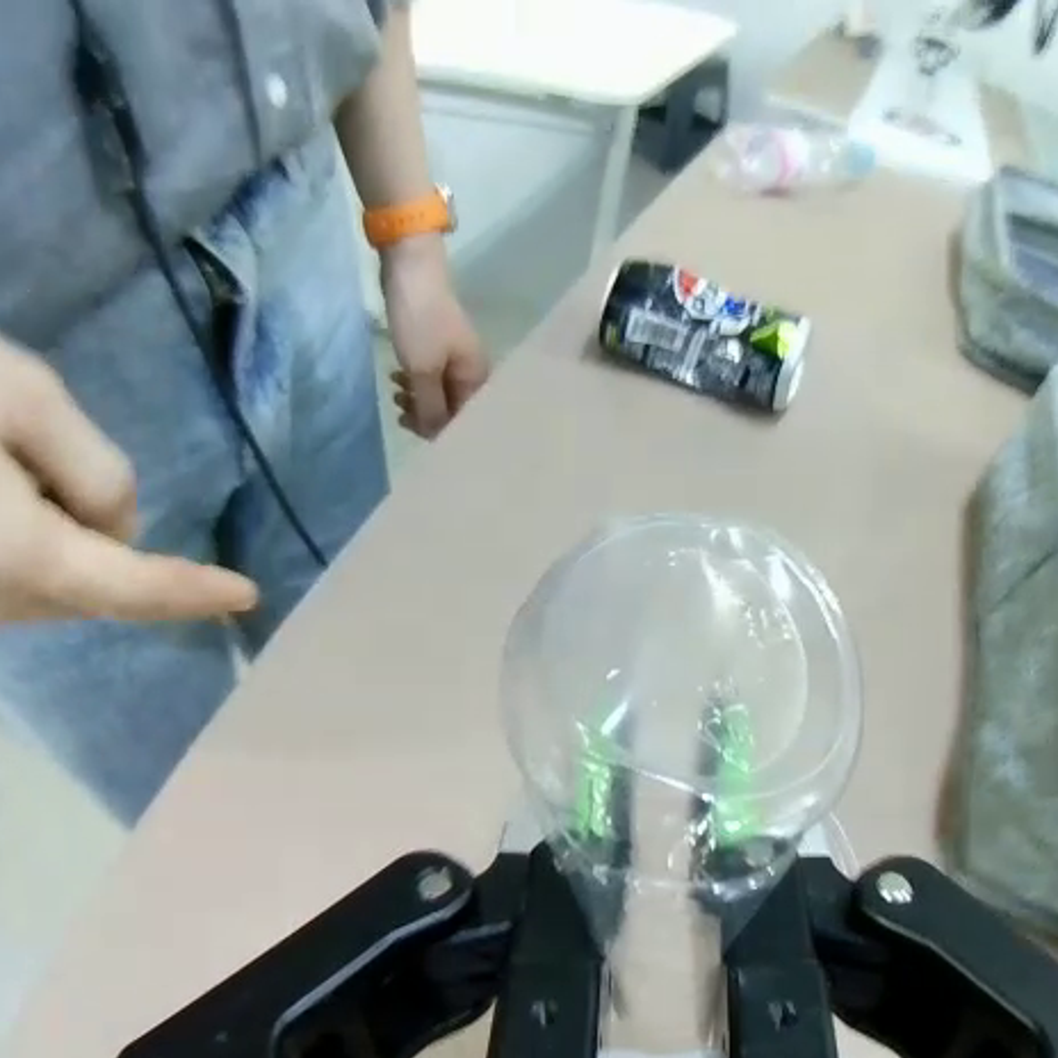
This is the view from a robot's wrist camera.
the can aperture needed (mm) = 56
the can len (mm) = 111
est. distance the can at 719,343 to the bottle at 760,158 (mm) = 306
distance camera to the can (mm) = 426
